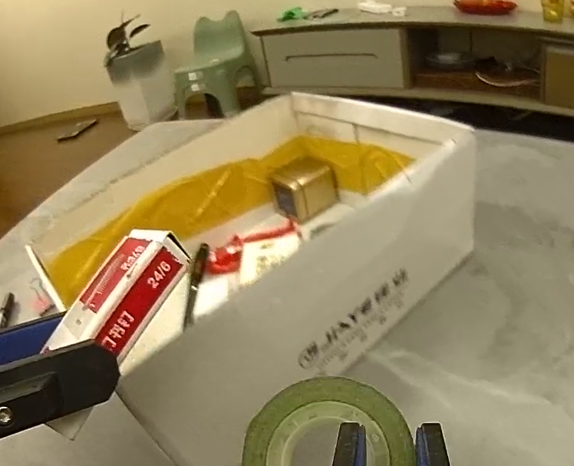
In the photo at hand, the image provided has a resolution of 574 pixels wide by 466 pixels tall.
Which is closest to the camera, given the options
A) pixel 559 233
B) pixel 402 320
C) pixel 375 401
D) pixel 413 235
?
pixel 375 401

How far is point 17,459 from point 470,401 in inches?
14.65

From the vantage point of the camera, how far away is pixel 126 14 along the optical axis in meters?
2.546

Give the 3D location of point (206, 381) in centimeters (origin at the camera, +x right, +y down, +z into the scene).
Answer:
(-4.3, 7.4, 23.3)

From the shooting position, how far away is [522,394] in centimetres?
27.0

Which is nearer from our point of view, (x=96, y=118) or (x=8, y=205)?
(x=8, y=205)

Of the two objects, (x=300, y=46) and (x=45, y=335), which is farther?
(x=300, y=46)

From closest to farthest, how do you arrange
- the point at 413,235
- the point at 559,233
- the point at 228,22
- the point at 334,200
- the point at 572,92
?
the point at 413,235, the point at 559,233, the point at 334,200, the point at 572,92, the point at 228,22

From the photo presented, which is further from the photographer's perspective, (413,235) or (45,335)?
(413,235)

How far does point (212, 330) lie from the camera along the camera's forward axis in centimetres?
22.6

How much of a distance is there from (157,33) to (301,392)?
2789mm

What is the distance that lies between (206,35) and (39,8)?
1821mm

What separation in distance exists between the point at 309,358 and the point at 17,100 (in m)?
4.484

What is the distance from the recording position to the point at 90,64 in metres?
2.975

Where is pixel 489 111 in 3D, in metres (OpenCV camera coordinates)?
(0.776, -0.508, 1.723)

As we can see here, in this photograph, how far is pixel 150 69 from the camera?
7.908 ft

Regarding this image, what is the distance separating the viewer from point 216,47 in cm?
218.2

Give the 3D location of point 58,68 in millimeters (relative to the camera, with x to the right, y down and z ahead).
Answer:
(-1776, -1292, 3180)

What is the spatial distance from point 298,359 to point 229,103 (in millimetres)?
1992

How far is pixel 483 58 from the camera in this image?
162.4 centimetres

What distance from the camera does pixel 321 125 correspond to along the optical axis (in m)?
0.477

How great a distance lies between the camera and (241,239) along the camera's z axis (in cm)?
46.9

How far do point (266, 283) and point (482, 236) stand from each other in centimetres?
26.3
